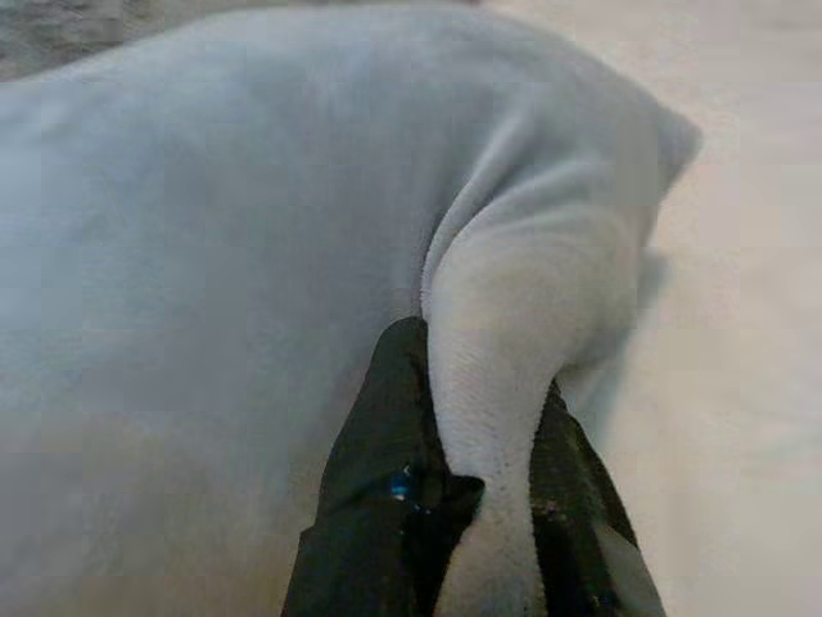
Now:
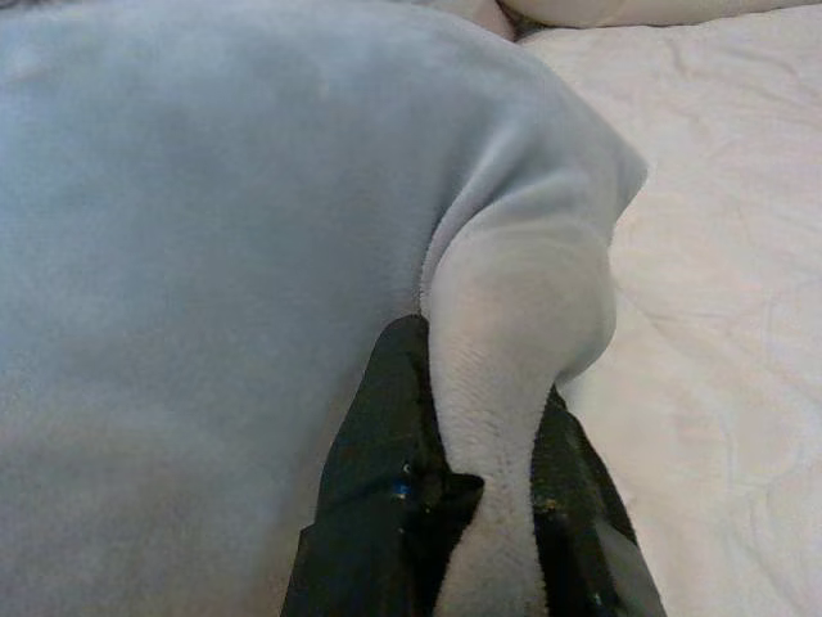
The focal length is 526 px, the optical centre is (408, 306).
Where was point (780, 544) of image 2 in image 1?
[679, 335]
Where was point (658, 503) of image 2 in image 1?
hidden
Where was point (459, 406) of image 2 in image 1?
moved
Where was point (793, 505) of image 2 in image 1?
[696, 312]
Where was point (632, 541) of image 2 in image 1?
on the gripper
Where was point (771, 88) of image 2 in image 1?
out of view
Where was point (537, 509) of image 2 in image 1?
on the gripper
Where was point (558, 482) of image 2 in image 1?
on the gripper
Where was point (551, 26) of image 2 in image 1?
out of view
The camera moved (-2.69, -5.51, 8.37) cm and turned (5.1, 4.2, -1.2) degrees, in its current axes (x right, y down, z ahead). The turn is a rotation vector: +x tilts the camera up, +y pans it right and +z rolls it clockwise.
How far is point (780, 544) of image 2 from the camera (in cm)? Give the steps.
Match in image 1: (679, 335)
Lens distortion: small
With the camera's turn undone = (679, 335) rotated by (-5.1, -4.2, 1.2) degrees = (633, 386)
Disparity in y = 386 - 544 = -158 px
Pixels from centre = 386 - 306 = 80 px
Depth = (focal length * move down - pixels from centre * move ahead) / disparity = (526 * (-5.51) - 80 * 8.37) / (-158) = (-2898.26 - 669.6) / (-158) = -3567.86 / (-158) = 22.6 cm
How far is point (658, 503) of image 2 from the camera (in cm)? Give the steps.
Match in image 1: hidden, so can't triangulate
Estimated depth ≈ 24.8 cm
